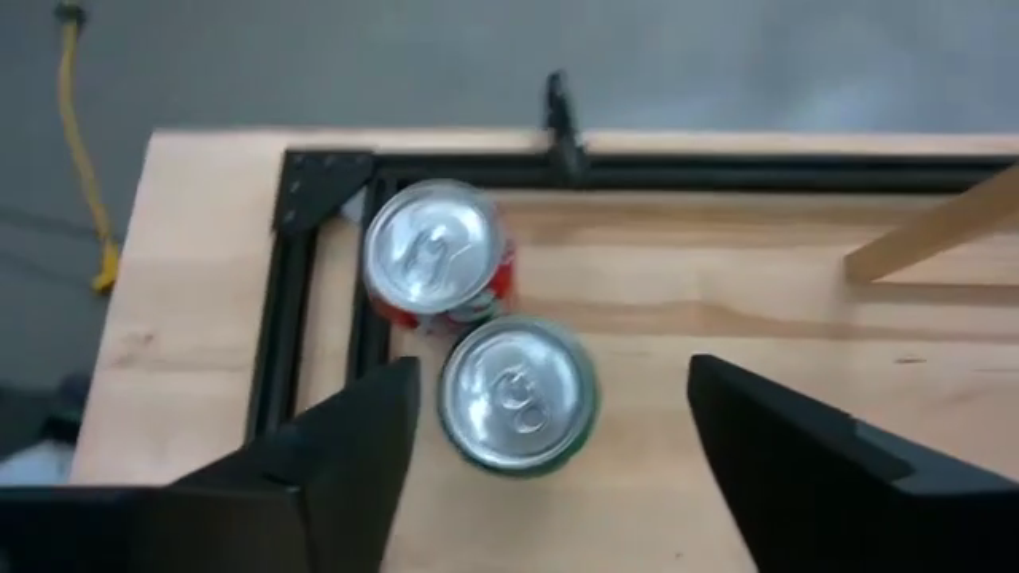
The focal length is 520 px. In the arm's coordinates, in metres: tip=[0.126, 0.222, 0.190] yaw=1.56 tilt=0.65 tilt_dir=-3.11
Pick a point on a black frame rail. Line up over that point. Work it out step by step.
Black frame rail: pixel (327, 175)
Going straight down, the gripper lands at: (549, 410)
Offset right in the picture: about -0.139 m
Offset up in the picture: about 0.157 m
Picture right, in the arm's axes = (cos(yaw), sin(yaw)) = (cos(1.56), sin(1.56)) = (0.011, 1.000)
Picture up, in the arm's axes = (-sin(yaw), cos(yaw)) = (-1.000, 0.011)
Move = offset right * picture right + offset up * picture up = -0.139 * (0.011, 1.000) + 0.157 * (-1.000, 0.011) = (-0.159, -0.137) m
Target = tip + move = (0.126, 0.222) + (-0.159, -0.137) = (-0.033, 0.085) m
Distance to move = sqrt((-0.159)^2 + (-0.137)^2) = 0.210 m
Lined up to begin with (within 0.02 m)? 0.210 >= 0.02, so no
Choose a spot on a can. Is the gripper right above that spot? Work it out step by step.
Can: pixel (518, 382)
Going straight down, the gripper lands at: (549, 410)
Offset right in the picture: about -0.012 m
Offset up in the picture: about 0.011 m
Picture right, in the arm's axes = (cos(yaw), sin(yaw)) = (cos(1.56), sin(1.56)) = (0.011, 1.000)
Picture up, in the arm's axes = (-sin(yaw), cos(yaw)) = (-1.000, 0.011)
Move = offset right * picture right + offset up * picture up = -0.012 * (0.011, 1.000) + 0.011 * (-1.000, 0.011) = (-0.011, -0.012) m
Target = tip + move = (0.126, 0.222) + (-0.011, -0.012) = (0.115, 0.210) m
Distance to move = sqrt((-0.011)^2 + (-0.012)^2) = 0.016 m
Lined up (within 0.02 m)? 0.016 < 0.02, so yes
